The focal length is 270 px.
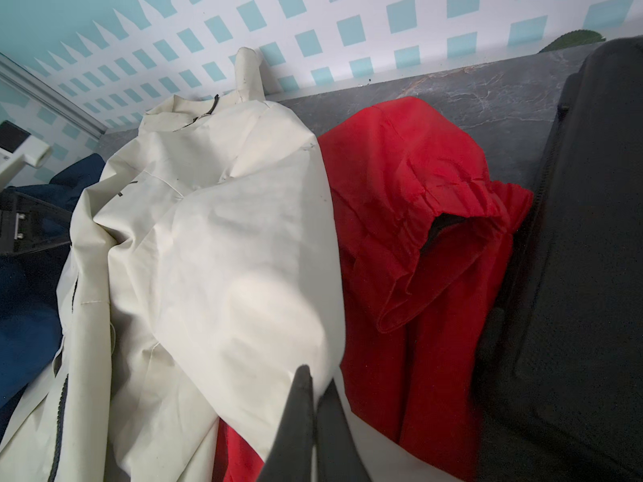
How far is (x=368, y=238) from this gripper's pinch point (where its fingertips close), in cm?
11.4

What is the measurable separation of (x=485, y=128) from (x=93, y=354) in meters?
0.38

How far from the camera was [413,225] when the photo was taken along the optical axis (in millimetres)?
174

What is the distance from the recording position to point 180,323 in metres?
0.16

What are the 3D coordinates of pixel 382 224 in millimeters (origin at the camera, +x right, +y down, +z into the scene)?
(43, -11, 192)

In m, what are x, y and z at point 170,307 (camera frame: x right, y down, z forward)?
(-0.094, 0.038, 0.166)

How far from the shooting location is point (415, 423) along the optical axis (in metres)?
0.17

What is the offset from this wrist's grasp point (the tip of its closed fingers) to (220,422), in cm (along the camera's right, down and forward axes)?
(-7.5, 8.0, 10.9)

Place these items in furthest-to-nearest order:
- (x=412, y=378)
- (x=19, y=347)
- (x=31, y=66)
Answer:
(x=31, y=66)
(x=19, y=347)
(x=412, y=378)

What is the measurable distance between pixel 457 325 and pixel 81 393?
0.27 m

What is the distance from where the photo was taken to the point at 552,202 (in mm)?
156

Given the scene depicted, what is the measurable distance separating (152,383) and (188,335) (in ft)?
0.37

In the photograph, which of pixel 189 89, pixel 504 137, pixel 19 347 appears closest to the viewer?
pixel 504 137

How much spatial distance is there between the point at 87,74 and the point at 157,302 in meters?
0.61

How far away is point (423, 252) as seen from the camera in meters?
0.19

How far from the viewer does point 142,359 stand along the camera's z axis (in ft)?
0.73

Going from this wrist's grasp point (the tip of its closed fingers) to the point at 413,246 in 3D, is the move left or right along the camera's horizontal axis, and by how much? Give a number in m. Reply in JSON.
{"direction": "right", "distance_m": 0.059}

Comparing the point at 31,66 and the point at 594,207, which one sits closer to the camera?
the point at 594,207

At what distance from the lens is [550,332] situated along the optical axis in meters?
0.14

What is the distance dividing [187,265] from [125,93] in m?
0.60

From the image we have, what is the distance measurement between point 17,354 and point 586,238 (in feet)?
1.87

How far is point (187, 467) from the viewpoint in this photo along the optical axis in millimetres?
199

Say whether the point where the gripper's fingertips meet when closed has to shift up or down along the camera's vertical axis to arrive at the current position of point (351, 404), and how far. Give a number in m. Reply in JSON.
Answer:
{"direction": "down", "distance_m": 0.052}

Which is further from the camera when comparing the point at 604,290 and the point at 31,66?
the point at 31,66

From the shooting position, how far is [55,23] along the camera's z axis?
43.0 cm

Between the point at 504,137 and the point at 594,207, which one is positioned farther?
the point at 504,137

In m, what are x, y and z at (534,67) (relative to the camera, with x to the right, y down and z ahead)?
(0.204, -0.155, 0.259)
